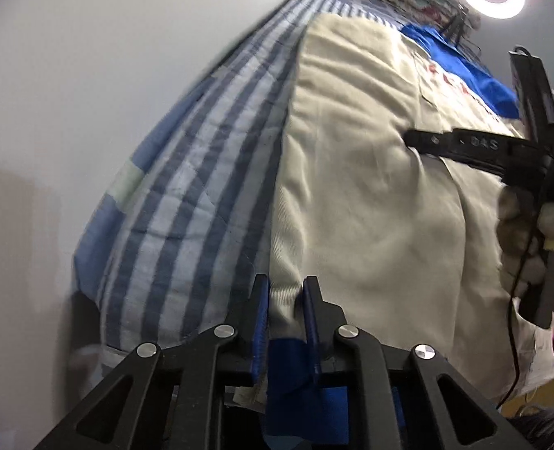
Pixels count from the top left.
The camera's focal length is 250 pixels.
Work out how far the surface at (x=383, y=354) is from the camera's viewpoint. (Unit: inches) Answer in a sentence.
The surface at (x=383, y=354) lies at roughly 2.5 inches from the camera.
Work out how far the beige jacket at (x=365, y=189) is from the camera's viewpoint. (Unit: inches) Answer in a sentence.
The camera is separated from the beige jacket at (x=365, y=189) by 6.9 inches.
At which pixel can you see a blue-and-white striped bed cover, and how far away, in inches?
(x=201, y=189), 6.1 inches
